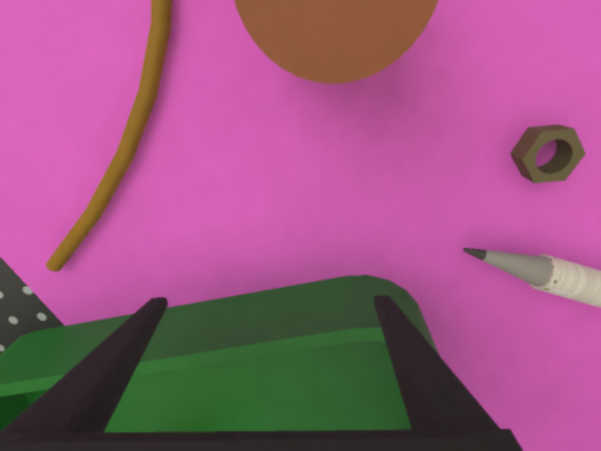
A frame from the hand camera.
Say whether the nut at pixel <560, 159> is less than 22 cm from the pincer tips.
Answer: yes
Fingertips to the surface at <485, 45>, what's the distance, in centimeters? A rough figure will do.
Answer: 12 cm
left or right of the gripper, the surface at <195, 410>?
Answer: left
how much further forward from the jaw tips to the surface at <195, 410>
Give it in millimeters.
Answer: 47 mm
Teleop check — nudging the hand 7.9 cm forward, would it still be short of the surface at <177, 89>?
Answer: no
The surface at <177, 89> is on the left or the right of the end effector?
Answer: left
